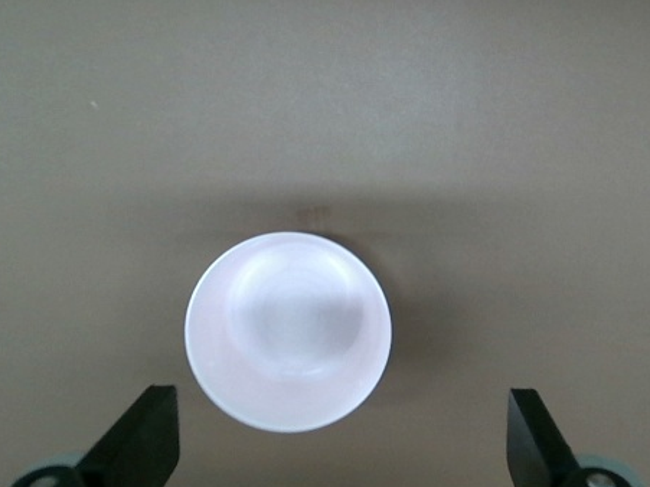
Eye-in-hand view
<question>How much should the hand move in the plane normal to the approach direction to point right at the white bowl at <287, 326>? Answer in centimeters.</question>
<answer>5.1 left and 4.6 down</answer>
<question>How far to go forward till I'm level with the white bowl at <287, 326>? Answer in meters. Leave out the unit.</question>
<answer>0.199</answer>
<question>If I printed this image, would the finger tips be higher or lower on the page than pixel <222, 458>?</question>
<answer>higher</answer>
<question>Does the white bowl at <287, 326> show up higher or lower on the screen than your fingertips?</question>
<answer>higher</answer>
